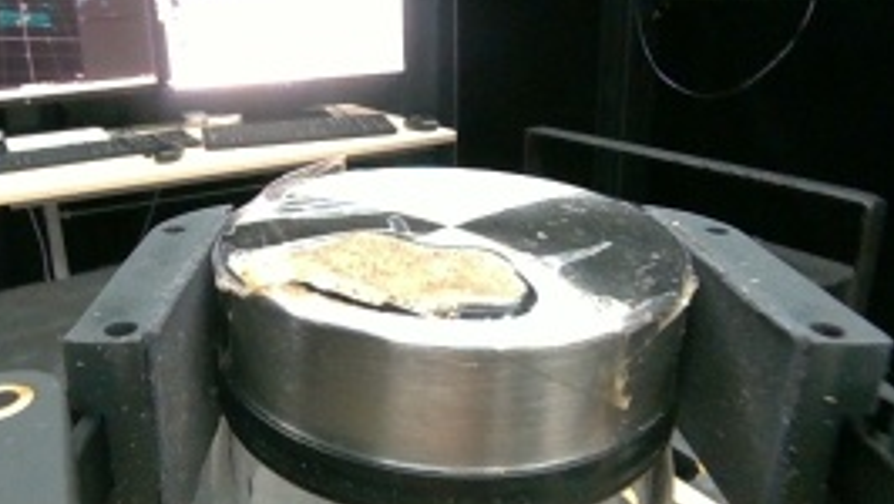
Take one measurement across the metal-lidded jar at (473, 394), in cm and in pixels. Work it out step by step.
Real size ~ 4.9 cm
Endpoints: (223, 394), (673, 394)
Size in the image = 673 - 223 = 450 px
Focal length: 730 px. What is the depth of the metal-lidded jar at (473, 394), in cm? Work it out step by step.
Distance = focal length * real size / size in the image = 730 * 4.9 / 450 = 7.9 cm
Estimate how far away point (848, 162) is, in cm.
113.8
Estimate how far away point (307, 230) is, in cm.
8.7
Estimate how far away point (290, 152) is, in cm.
165.3
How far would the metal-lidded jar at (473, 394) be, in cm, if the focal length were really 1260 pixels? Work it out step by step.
Distance = focal length * real size / size in the image = 1260 * 4.9 / 450 = 13.7 cm
